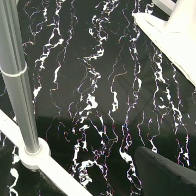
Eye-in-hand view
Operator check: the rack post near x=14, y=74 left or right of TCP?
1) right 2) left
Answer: 2
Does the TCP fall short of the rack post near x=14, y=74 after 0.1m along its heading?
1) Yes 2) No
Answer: 2
